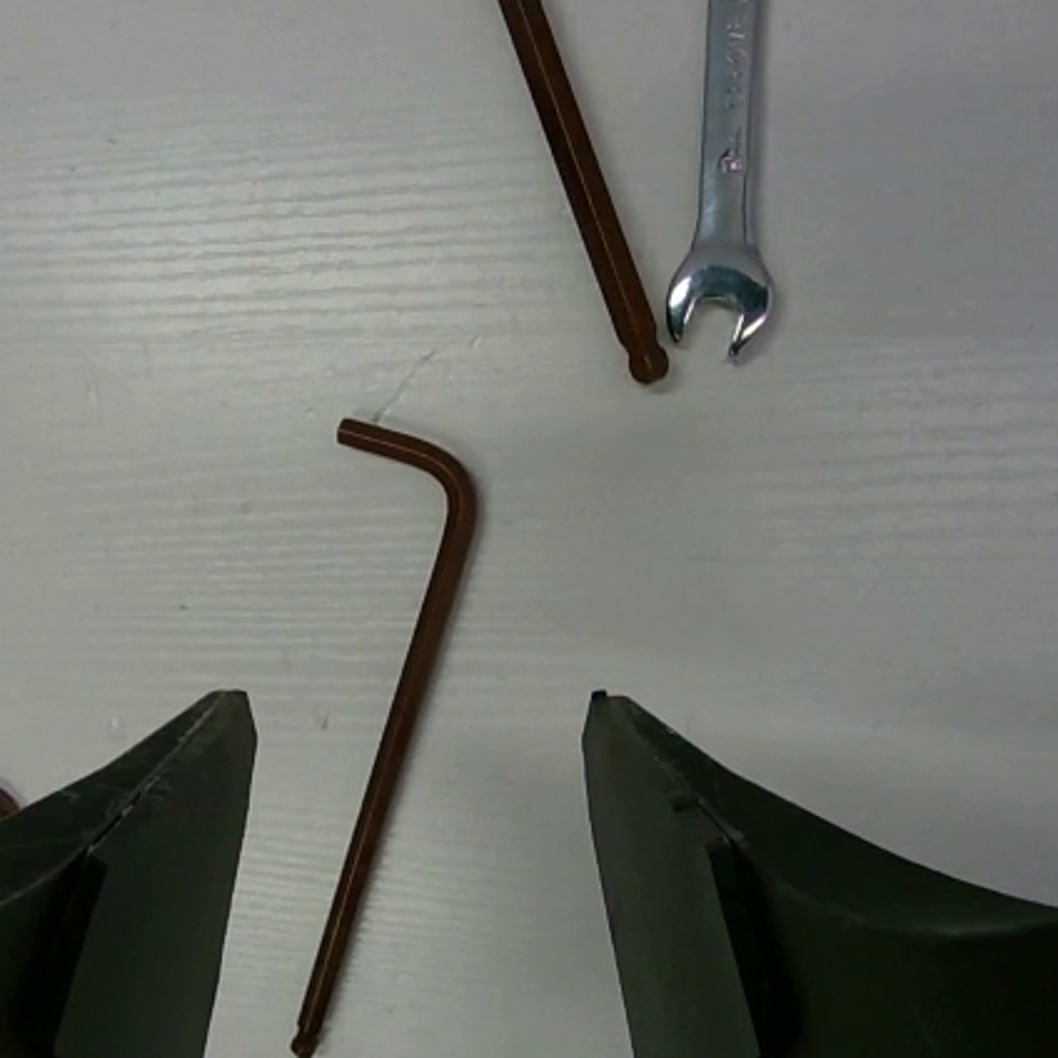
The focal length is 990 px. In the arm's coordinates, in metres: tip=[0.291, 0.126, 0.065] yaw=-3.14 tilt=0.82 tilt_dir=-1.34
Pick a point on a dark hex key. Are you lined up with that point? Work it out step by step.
Dark hex key: pixel (420, 635)
Going straight down, the gripper lands at: (489, 655)
Error right in the image ~ -0.014 m
Error up in the image ~ 0.005 m
Image right, in the arm's axes = (cos(yaw), sin(yaw)) = (cos(-3.14), sin(-3.14)) = (-1.000, -0.002)
Image up, in the arm's axes = (-sin(yaw), cos(yaw)) = (0.002, -1.000)
Move = error right * image right + error up * image up = -0.014 * (-1.000, -0.002) + 0.005 * (0.002, -1.000) = (0.014, -0.005) m
Target = tip + move = (0.291, 0.126) + (0.014, -0.005) = (0.305, 0.121) m
Length of the move = sqrt(0.014**2 + (-0.005)**2) = 0.015 m
Lined up (within 0.02 m)? 0.015 < 0.02, so yes
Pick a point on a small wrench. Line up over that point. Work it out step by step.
Small wrench: pixel (729, 160)
Going straight down, the gripper lands at: (489, 655)
Error right in the image ~ 0.048 m
Error up in the image ~ 0.099 m
Image right, in the arm's axes = (cos(yaw), sin(yaw)) = (cos(-3.14), sin(-3.14)) = (-1.000, -0.002)
Image up, in the arm's axes = (-sin(yaw), cos(yaw)) = (0.002, -1.000)
Move = error right * image right + error up * image up = 0.048 * (-1.000, -0.002) + 0.099 * (0.002, -1.000) = (-0.048, -0.099) m
Target = tip + move = (0.291, 0.126) + (-0.048, -0.099) = (0.243, 0.027) m
Length of the move = sqrt((-0.048)**2 + (-0.099)**2) = 0.110 m
Lined up already (within 0.02 m)? 0.110 >= 0.02, so no
